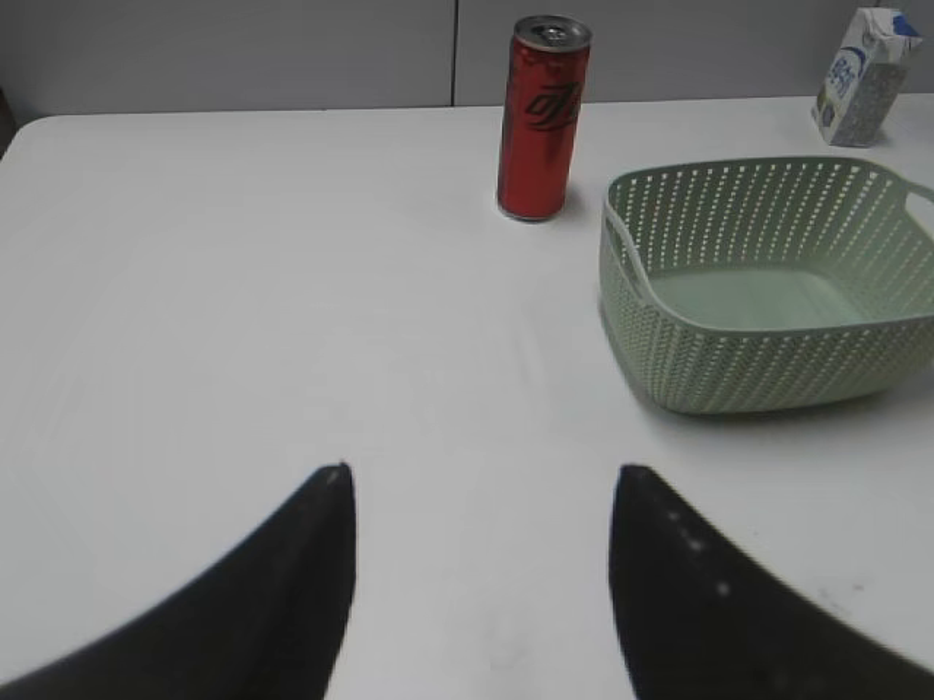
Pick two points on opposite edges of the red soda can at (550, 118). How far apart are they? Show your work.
True size ≈ 5.1 cm
Endpoints: (504, 113), (577, 122)
Size in pixels = sqrt((577 - 504)^2 + (122 - 113)^2) = 74 px
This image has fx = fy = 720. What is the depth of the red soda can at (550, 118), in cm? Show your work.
Distance from the camera = focal length * true size / size in pixels = 720 * 5.1 / 74 = 49.6 cm
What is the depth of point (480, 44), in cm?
62.8
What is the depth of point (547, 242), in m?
0.52
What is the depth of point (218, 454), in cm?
39.3
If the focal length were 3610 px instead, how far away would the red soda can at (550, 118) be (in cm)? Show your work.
Distance from the camera = focal length * true size / size in pixels = 3610 * 5.1 / 74 = 248.8 cm
